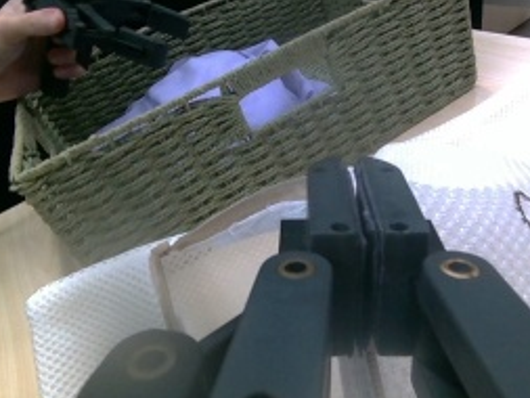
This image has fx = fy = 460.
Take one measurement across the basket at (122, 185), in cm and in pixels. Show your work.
Physical span ≈ 37.4 cm
Opposite edges: (16, 191), (466, 2)
Span in pixels = sqrt((466 - 16)^2 + (191 - 2)^2) = 488 px
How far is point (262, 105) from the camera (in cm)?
39.3
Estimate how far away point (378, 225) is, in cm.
8.0
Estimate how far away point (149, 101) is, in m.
0.42
